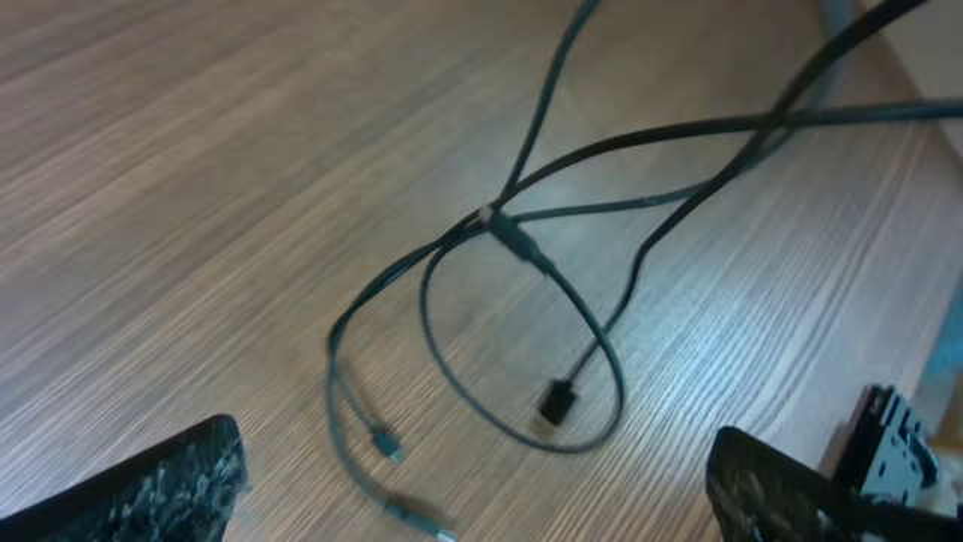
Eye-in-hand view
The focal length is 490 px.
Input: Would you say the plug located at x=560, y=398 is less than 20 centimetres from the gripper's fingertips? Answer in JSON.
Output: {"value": false}
